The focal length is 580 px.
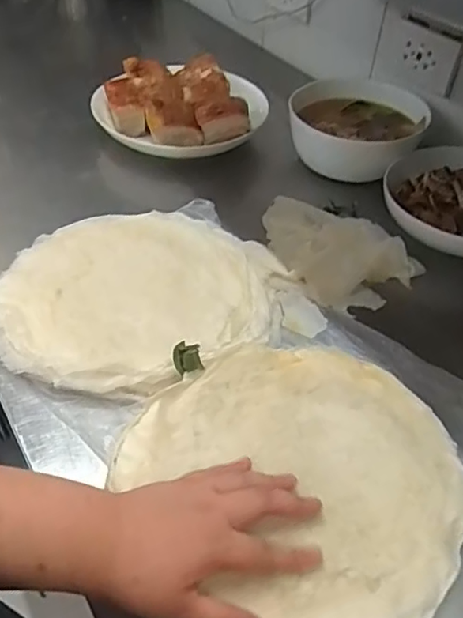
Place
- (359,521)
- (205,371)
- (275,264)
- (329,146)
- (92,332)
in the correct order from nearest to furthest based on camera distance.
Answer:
(359,521), (205,371), (92,332), (275,264), (329,146)

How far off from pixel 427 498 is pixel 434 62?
62.3cm

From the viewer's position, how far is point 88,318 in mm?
569

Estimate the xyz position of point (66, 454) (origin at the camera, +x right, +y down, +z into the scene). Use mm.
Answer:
(-141, 124, 481)

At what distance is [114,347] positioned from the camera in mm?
542

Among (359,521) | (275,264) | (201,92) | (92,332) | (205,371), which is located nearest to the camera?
(359,521)

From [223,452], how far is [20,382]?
210 millimetres

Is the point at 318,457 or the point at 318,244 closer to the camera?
the point at 318,457

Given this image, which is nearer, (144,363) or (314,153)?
(144,363)

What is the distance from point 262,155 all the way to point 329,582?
3.029ft

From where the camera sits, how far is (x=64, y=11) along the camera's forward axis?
1.388 meters

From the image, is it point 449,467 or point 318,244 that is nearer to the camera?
point 449,467

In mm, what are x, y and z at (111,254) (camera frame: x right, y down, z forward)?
(-135, -60, 645)

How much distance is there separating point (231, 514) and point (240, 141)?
563mm

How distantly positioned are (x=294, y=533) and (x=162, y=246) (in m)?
0.367

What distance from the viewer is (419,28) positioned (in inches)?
32.85

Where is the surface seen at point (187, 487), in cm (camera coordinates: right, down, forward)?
(-3.1, 12.4, 39.3)

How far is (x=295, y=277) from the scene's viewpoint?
2.087 feet

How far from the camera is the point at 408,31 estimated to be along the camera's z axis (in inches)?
33.26

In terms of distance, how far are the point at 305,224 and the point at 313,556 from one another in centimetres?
41.8

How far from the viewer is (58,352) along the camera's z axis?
0.532 metres

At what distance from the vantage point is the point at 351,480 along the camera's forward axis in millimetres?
443

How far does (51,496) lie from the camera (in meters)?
0.344
